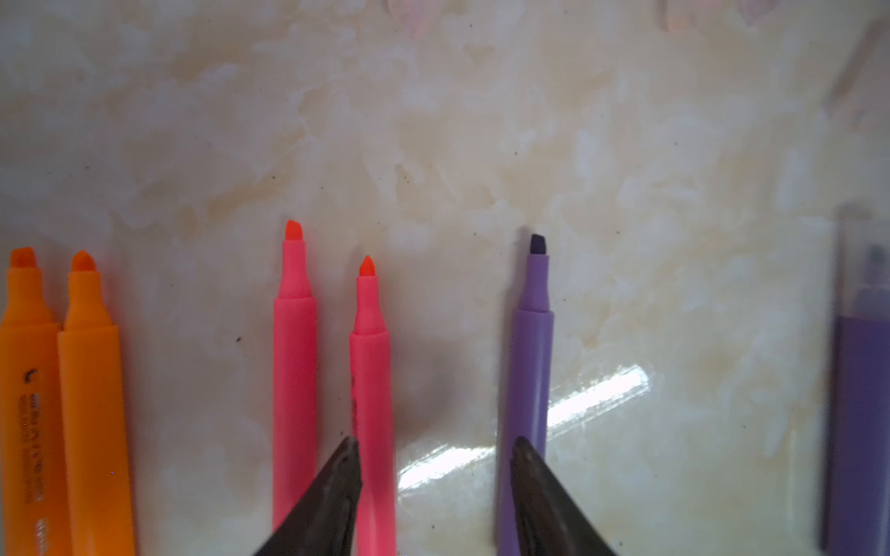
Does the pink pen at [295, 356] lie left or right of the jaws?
left
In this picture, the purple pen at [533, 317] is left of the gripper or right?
right
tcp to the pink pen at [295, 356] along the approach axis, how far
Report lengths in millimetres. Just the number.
29
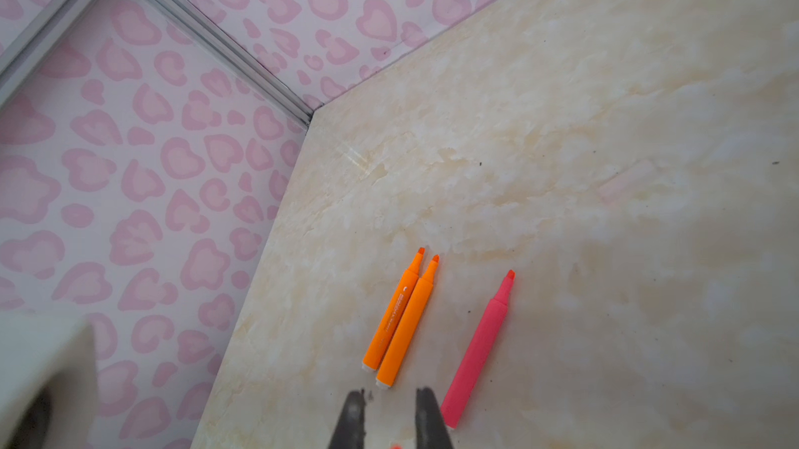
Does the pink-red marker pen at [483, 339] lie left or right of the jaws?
right
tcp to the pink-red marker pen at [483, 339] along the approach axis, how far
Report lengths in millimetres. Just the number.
127
